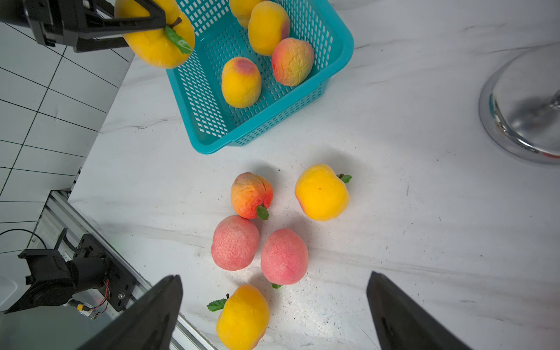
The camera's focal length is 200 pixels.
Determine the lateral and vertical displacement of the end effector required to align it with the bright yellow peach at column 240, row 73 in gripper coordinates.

left: 5.8 cm, up: 8.3 cm

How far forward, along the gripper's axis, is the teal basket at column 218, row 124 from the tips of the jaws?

31.4 cm

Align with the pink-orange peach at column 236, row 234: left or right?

left

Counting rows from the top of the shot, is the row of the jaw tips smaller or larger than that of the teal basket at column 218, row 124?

larger

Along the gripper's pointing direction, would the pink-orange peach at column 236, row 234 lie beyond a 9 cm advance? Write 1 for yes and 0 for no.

1

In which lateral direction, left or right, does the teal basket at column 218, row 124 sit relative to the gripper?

left

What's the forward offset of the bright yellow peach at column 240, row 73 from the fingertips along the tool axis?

30.5 cm

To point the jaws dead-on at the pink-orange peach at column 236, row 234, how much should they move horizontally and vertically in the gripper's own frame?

left: 5.7 cm, down: 11.8 cm

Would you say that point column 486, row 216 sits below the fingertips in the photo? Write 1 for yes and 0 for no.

0

